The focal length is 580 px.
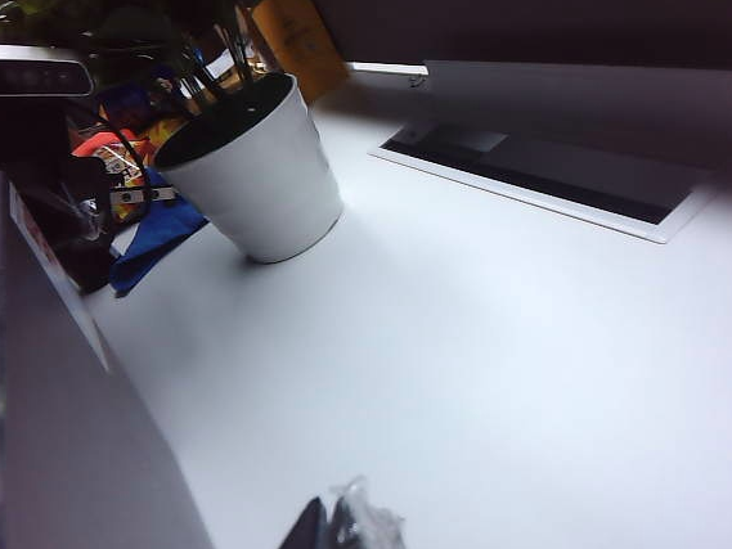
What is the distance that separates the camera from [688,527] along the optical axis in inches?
9.70

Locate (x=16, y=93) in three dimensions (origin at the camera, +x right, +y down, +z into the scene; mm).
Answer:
(-213, -111, 364)

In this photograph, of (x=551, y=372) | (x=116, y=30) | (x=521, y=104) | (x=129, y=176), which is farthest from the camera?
(x=129, y=176)

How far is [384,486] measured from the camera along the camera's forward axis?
336 millimetres

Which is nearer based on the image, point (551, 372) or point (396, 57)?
point (551, 372)

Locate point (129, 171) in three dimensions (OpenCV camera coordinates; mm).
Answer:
(-365, -159, 918)

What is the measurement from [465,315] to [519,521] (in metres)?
0.157

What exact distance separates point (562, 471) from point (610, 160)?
0.278 m

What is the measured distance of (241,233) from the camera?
0.572m

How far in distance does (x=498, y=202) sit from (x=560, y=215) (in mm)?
66

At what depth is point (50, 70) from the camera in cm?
36.9

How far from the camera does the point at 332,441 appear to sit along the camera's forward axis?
1.246 feet

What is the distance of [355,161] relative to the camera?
0.709 metres

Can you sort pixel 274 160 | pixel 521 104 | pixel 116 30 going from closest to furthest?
pixel 116 30
pixel 274 160
pixel 521 104

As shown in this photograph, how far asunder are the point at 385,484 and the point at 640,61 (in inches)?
15.83

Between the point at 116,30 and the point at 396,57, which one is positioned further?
the point at 396,57

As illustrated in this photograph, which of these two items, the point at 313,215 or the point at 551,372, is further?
the point at 313,215

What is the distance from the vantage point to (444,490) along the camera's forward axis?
31.5cm

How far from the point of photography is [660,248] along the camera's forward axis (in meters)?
0.374

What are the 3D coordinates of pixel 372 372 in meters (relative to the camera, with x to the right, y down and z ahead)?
(0.005, 0.069, 0.411)

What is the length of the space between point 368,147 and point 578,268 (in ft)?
1.269

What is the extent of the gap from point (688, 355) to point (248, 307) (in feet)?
1.237

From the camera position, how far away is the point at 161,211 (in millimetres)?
842
